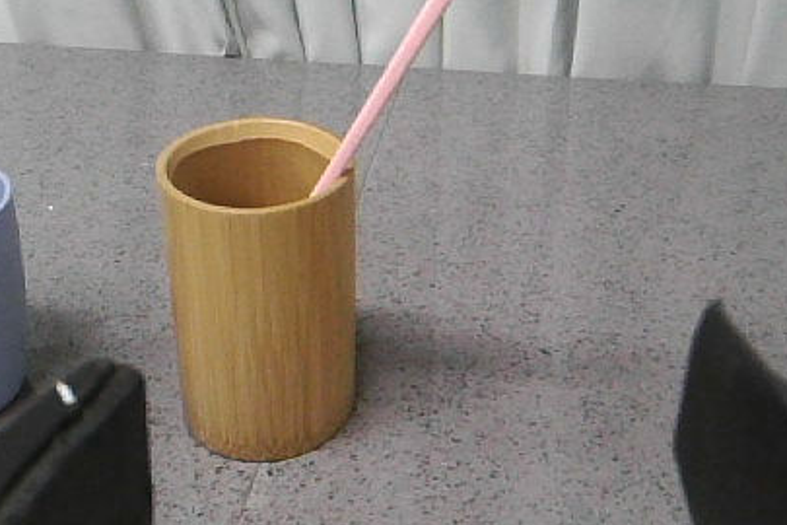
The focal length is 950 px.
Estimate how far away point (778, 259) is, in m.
0.56
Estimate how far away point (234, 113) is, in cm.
73.9
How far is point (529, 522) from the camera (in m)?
0.40
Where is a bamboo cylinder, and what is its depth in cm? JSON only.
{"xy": [259, 251], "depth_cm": 36.9}
